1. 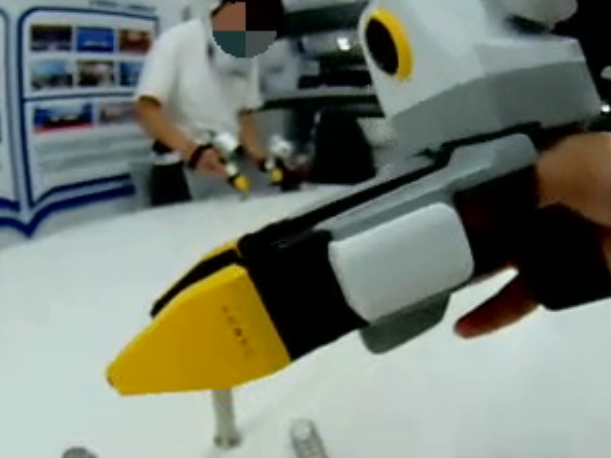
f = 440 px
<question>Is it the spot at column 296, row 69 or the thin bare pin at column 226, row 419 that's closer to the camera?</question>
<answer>The thin bare pin at column 226, row 419</answer>
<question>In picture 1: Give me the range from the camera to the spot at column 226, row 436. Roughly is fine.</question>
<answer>Roughly 22 cm</answer>
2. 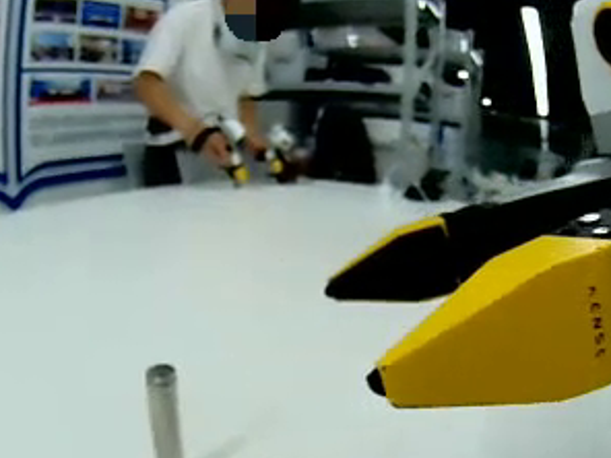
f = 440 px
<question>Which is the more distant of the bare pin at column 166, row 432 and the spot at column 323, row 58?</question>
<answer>The spot at column 323, row 58</answer>
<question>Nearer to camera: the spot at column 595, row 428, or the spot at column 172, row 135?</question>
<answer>The spot at column 595, row 428</answer>
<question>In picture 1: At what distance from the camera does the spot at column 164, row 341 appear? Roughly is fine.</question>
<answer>Roughly 11 cm</answer>
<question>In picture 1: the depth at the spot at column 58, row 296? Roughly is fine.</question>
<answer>Roughly 50 cm</answer>
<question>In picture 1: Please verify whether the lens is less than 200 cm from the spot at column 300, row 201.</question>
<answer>Yes</answer>
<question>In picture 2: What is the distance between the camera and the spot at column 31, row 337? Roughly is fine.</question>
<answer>Roughly 28 cm</answer>
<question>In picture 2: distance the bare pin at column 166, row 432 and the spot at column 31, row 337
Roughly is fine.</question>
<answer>Roughly 20 cm</answer>
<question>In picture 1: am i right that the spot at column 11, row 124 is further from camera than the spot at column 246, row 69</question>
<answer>Yes</answer>
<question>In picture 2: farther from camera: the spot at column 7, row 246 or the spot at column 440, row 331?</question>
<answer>The spot at column 7, row 246</answer>
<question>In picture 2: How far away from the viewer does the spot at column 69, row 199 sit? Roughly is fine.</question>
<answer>Roughly 215 cm</answer>
